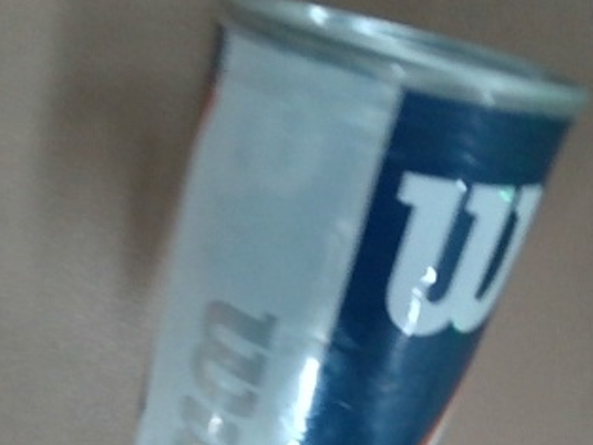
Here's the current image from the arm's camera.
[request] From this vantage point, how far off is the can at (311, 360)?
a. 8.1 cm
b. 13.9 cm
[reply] b
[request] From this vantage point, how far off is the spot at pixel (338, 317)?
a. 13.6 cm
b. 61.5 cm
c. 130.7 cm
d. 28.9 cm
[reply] a
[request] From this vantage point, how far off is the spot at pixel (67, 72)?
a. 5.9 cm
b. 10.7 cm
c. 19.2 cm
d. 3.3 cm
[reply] c
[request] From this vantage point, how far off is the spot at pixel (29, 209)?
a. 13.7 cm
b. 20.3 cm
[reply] b
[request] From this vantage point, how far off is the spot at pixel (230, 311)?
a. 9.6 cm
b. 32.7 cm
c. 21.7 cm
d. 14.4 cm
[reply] d
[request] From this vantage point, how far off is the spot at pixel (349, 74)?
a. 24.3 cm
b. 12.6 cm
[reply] b
